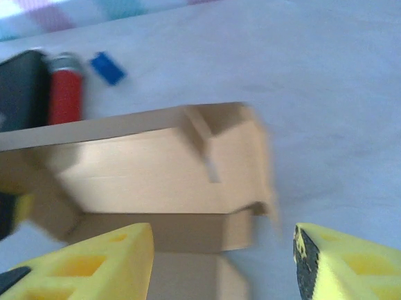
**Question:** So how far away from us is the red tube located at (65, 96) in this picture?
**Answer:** Roughly 408 millimeters from the viewpoint.

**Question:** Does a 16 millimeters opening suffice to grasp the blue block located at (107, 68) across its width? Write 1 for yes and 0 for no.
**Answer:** 0

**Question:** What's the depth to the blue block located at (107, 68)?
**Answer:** 415 millimeters.

